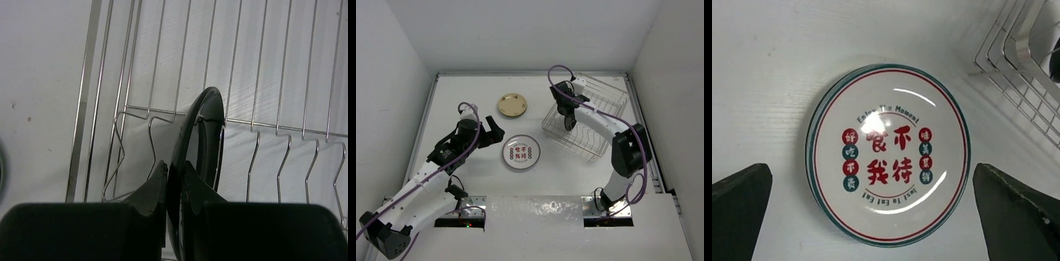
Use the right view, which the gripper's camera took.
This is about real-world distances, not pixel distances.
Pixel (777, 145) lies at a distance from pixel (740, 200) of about 0.186 metres.
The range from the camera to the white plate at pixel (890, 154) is 0.333 metres.
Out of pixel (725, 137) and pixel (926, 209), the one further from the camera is pixel (926, 209).
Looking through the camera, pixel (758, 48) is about 0.294 metres away.
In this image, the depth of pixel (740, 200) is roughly 0.119 metres.
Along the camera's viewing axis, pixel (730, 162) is 0.281 metres out.
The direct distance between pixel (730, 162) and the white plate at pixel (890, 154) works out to 0.145 metres.
